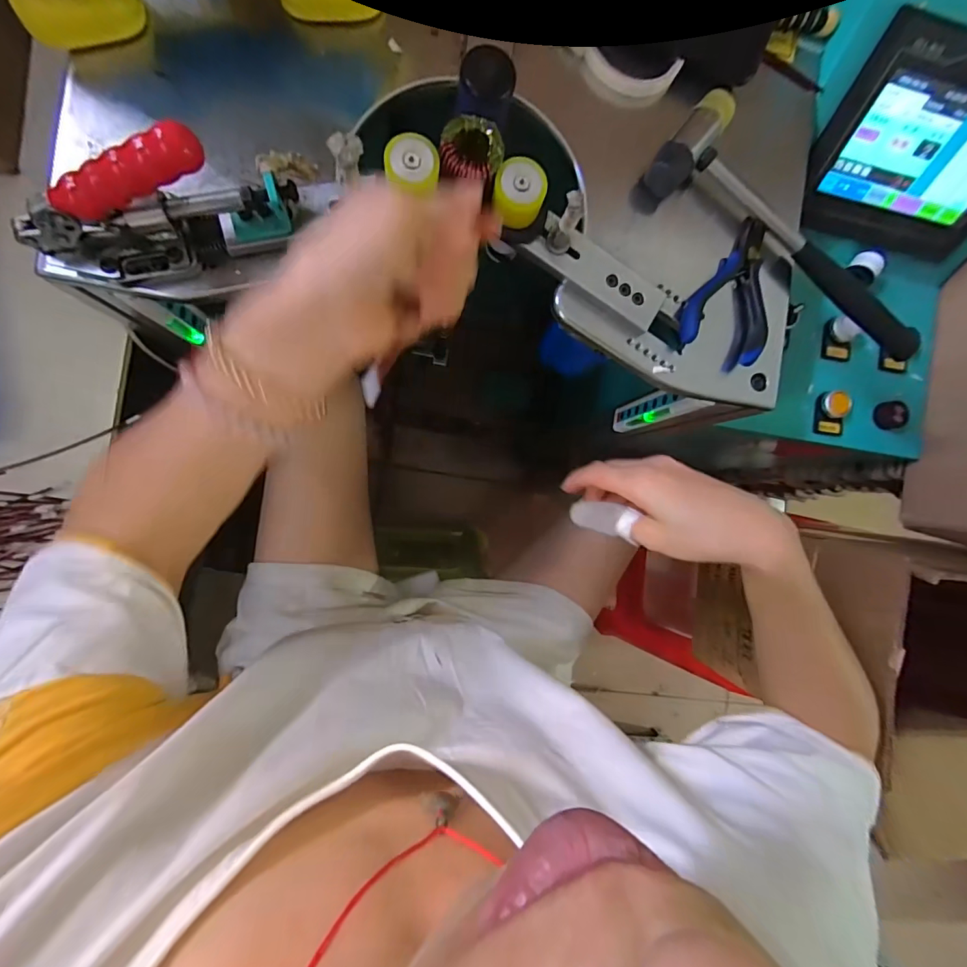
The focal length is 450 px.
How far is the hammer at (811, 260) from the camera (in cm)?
36.0
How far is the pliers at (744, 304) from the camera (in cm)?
35.9
